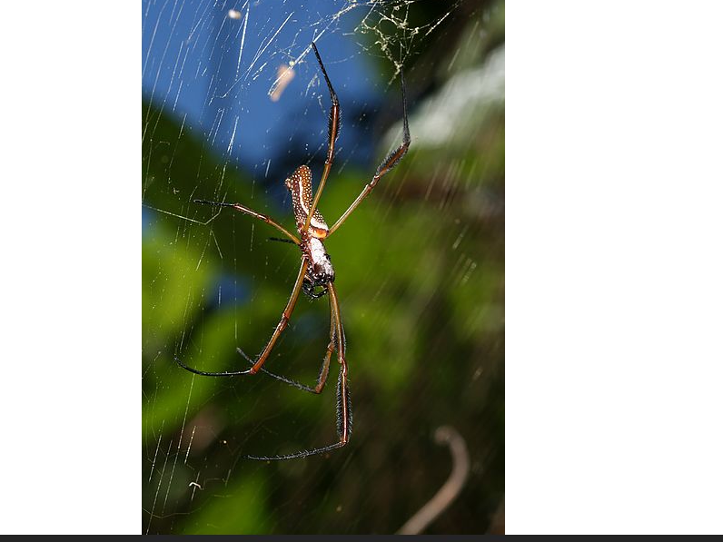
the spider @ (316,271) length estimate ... 0.09m.
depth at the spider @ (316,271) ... 0.13m.
